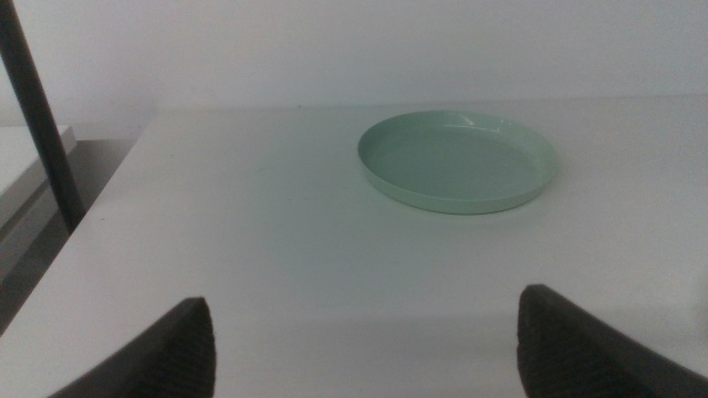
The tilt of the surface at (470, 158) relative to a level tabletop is 1 deg.
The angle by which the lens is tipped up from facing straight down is 58 deg.
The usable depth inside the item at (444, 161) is 0.015 metres.
